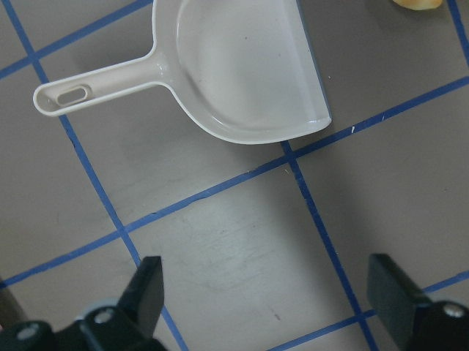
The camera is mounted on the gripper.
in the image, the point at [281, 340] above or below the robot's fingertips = below
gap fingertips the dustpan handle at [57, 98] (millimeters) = 292
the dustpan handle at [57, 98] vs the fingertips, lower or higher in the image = higher
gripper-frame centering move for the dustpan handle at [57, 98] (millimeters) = 200 to the left; 76 up
